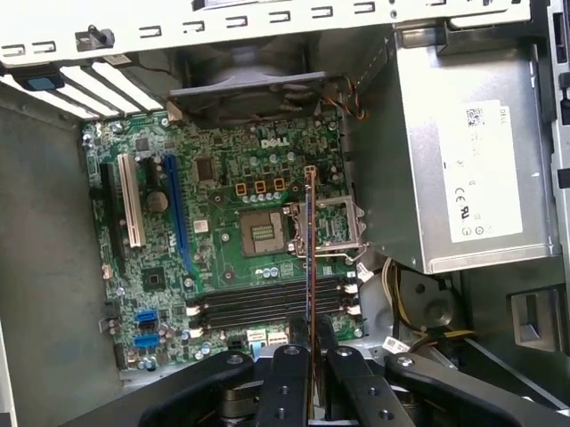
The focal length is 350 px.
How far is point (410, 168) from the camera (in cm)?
20.2
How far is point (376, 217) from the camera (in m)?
0.284
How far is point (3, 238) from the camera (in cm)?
22.8
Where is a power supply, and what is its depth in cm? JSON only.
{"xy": [463, 151], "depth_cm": 20.1}
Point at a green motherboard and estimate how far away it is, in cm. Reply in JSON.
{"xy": [223, 160], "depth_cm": 33.8}
